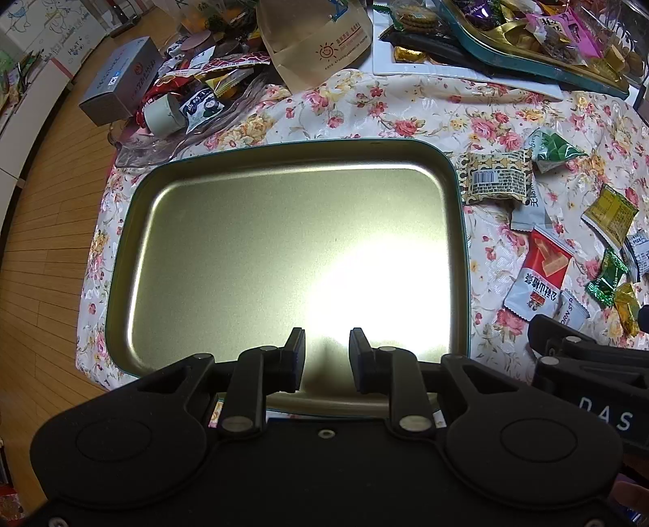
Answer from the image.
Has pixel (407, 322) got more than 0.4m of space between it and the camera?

no

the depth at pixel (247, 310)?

Relative to the camera, pixel (247, 310) sits at a depth of 0.240m.

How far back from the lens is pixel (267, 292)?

The depth of pixel (267, 292) is 0.241m.

